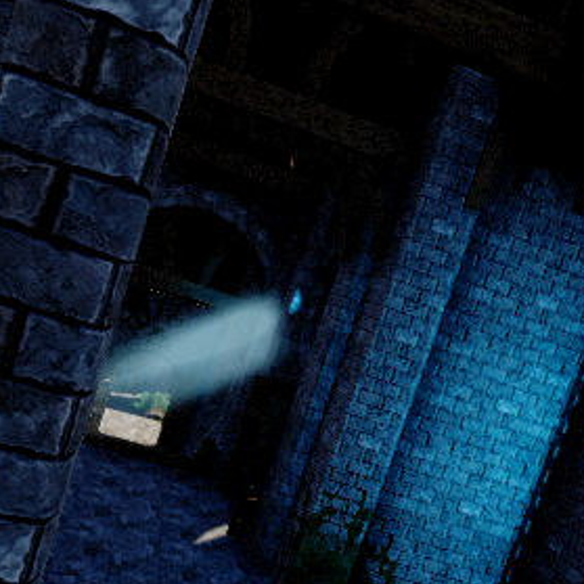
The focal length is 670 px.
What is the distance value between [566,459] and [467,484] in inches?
55.1

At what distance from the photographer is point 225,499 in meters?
13.7

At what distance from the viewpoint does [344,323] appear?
35.2 feet

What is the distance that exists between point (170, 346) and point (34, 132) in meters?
25.1

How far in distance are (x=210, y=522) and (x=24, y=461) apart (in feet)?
36.0

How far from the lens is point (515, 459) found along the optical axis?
31.6ft

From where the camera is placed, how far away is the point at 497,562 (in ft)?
31.7

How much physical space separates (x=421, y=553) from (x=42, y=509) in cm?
855

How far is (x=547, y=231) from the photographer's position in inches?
375

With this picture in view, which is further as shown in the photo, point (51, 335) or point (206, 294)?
point (206, 294)

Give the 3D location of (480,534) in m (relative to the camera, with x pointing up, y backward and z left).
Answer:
(-3.55, -9.59, -2.69)

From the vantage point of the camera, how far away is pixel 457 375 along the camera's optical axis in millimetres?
9391

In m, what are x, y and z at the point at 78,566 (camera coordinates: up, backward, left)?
(-3.83, -8.80, 2.97)

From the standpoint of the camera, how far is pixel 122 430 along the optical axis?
27.3m

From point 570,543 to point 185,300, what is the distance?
19.8 meters

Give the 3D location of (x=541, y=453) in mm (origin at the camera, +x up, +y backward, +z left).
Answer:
(-2364, -9690, -3534)

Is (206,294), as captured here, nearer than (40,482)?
No

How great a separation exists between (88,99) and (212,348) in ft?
82.7

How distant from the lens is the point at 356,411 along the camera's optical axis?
884cm

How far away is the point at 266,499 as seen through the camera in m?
11.2
